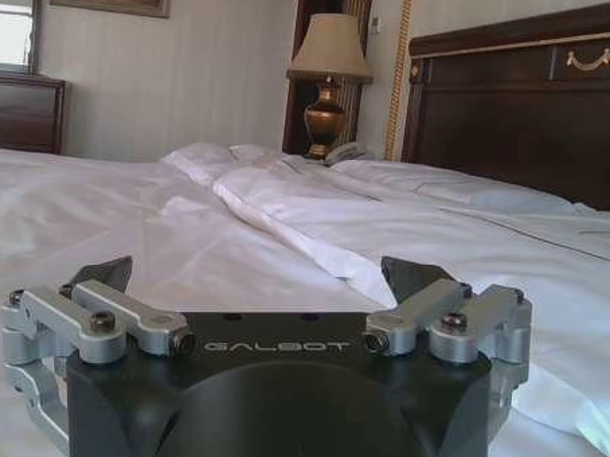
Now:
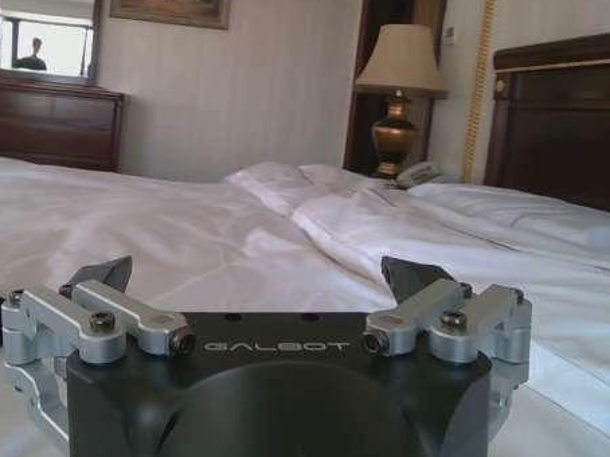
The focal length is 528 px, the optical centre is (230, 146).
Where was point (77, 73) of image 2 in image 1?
[19, 61]
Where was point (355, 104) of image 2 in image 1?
[292, 90]
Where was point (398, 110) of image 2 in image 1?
[327, 95]
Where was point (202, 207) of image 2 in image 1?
[130, 180]
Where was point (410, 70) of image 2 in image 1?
[338, 57]
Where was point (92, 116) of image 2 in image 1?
[33, 103]
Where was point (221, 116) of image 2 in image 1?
[163, 103]
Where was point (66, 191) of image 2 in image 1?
[0, 167]
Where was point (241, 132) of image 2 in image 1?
[183, 119]
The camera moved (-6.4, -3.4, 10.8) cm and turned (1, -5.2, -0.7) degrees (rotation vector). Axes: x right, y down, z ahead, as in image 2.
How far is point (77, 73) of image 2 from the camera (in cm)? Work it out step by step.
In image 1: (19, 61)
Lens distortion: small
With the camera's turn undone = (19, 61) rotated by (-1, 5.2, 0.7) degrees = (74, 71)
Parallax in x = 74 - 77 = -3 px, too small to triangulate
Estimated depth: about 348.2 cm
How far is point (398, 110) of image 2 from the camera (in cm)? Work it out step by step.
In image 1: (327, 95)
Lens distortion: small
With the camera's turn undone = (327, 95) rotated by (-1, 5.2, 0.7) degrees = (378, 105)
Parallax in x = 378 - 398 = -20 px
Pixels from centre = 378 - 230 = 148 px
Depth = (focal length * move right - pixels from centre * move ahead) / parallax = (528 * (-6.4) - 148 * 10.8) / (-20) = (-3379.2 - 1598.4) / (-20) = -4977.6 / (-20) = 248.9 cm
